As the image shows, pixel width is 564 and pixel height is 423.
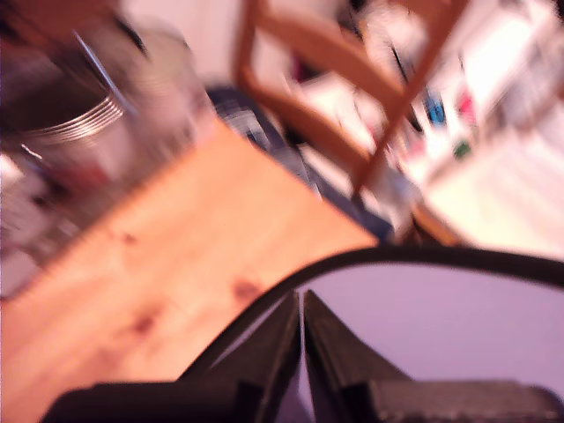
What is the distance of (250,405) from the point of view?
0.063 metres

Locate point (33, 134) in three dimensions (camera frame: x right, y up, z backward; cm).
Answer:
(-20.9, 6.3, -33.2)

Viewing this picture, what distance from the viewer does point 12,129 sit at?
327 mm

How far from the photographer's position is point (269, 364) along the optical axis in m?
0.085

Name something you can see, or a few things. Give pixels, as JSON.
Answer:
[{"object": "wooden chair", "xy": [352, 78]}]

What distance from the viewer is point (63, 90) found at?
14.18 inches

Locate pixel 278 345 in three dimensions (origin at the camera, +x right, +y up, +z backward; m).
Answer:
(-0.002, -0.032, -0.094)

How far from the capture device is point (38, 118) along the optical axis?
0.338m

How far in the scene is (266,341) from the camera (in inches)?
3.76

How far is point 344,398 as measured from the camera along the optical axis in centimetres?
7.2

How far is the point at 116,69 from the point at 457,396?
419mm

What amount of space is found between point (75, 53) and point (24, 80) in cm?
5.5

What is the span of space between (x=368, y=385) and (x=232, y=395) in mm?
19

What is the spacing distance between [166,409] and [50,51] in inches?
16.58

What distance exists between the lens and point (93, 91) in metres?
0.368
